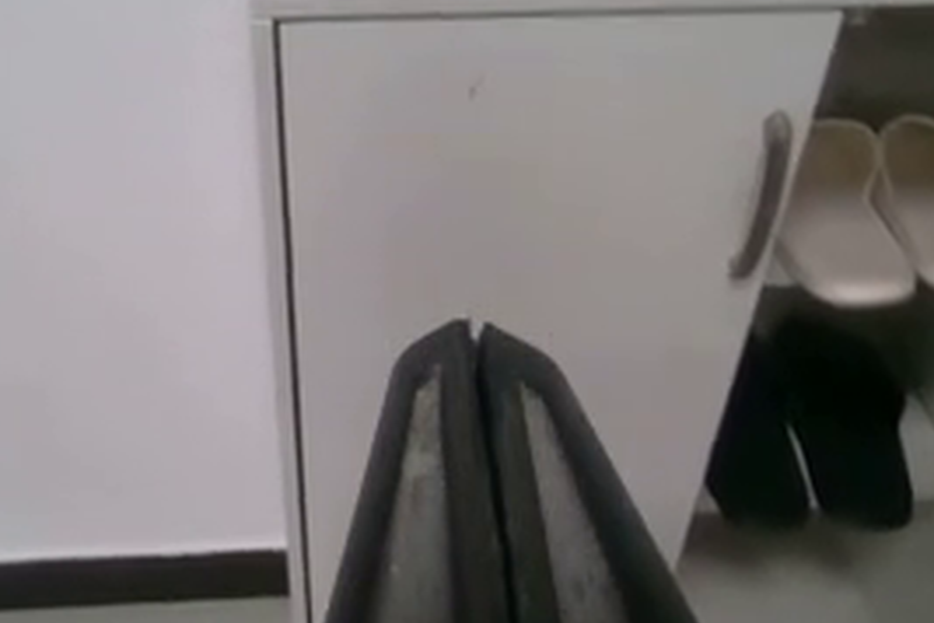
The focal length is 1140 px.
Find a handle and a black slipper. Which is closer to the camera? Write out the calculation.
Handle: at (778, 120), depth: about 59.4 cm
Black slipper: at (841, 386), depth: about 102.2 cm
Comparison: 59.4 < 102.2
Closer: handle
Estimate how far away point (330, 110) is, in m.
0.56
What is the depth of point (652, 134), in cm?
59.6
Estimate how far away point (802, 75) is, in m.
0.58
